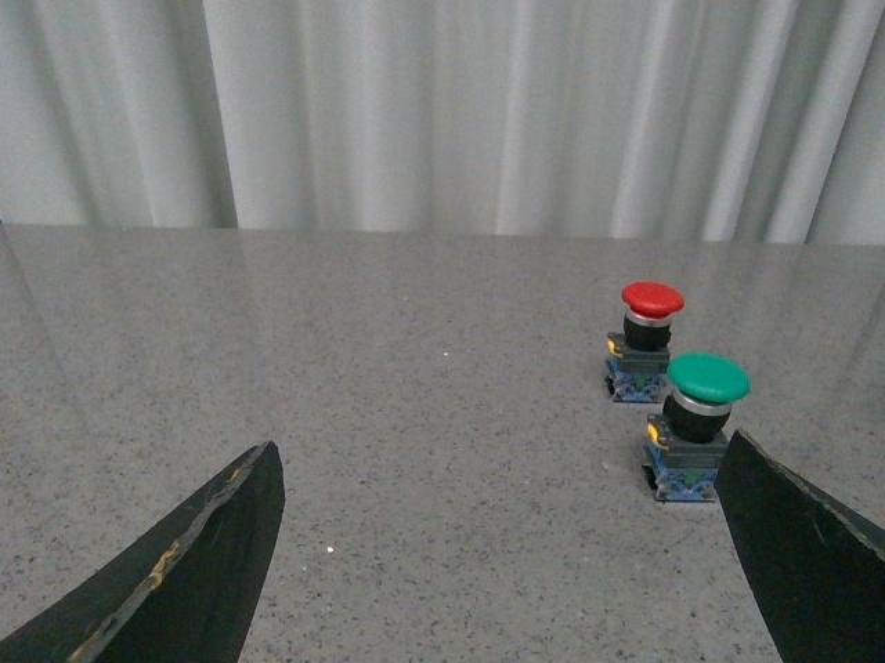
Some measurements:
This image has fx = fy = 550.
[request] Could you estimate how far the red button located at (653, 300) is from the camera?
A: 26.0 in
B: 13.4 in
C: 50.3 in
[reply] B
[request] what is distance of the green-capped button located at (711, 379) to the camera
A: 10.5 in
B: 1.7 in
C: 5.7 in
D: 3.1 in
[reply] A
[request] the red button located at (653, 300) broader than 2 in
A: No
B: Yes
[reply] A
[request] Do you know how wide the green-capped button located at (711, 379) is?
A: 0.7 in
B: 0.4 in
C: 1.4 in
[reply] C
